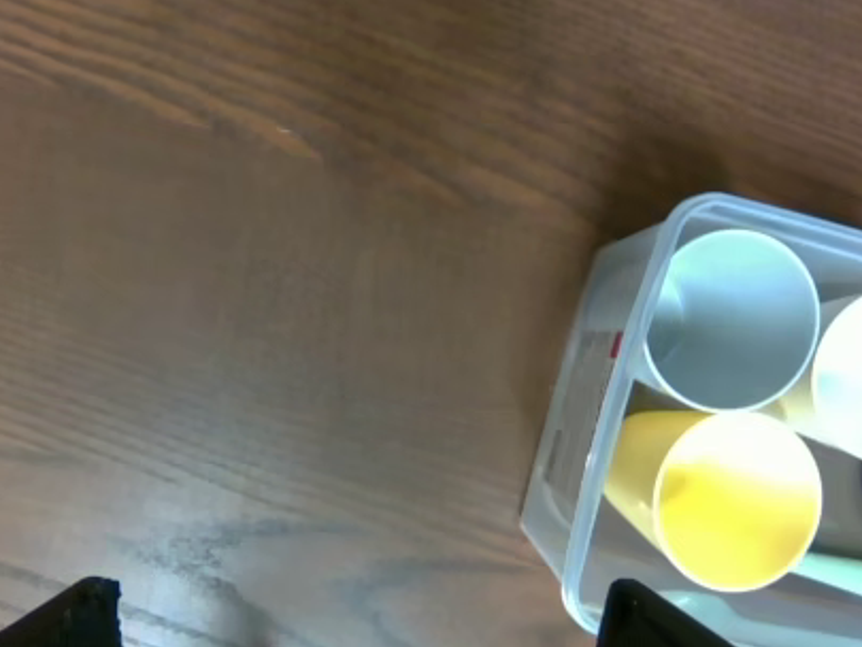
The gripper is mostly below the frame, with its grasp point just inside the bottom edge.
Is the yellow cup at (716,484) left or right of the gripper, and by how much in millimetres?

172 mm right

camera to the yellow cup at (716,484) distance pls
In millimetres, please.

about 322 mm

